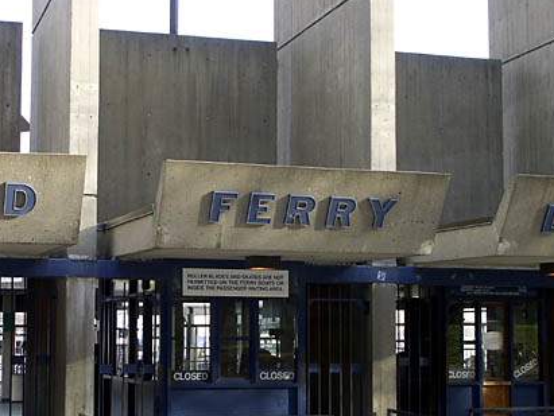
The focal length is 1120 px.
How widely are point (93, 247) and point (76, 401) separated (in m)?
1.73

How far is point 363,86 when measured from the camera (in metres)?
13.3

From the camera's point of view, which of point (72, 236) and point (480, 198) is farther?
point (480, 198)

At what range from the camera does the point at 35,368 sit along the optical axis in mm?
14197

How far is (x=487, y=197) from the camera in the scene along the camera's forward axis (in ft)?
54.9

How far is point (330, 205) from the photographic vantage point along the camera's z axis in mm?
11086

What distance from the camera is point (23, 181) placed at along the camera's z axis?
10.5m

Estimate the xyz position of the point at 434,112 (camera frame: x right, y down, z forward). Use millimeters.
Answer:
(2312, -1403, 16562)

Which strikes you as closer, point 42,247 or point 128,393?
point 42,247

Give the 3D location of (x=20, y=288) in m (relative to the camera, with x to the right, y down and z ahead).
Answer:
(-3.94, 1.24, 17.06)

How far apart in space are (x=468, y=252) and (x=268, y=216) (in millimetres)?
2658

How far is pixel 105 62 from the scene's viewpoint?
1512cm

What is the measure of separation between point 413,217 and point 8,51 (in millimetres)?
6408

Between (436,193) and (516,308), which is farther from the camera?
(516,308)

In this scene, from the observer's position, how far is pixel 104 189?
49.0 feet

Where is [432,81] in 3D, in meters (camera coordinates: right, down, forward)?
(2.28, -1.86, 16.61)

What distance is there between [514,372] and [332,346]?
255cm

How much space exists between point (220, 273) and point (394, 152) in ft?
8.15

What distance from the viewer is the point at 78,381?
12114 mm

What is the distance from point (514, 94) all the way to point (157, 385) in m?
7.22

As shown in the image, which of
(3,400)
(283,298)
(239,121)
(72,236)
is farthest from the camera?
(3,400)

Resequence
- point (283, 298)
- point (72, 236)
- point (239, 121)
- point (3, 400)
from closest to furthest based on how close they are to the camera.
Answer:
point (72, 236) → point (283, 298) → point (239, 121) → point (3, 400)

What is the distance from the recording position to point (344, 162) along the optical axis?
45.2 feet
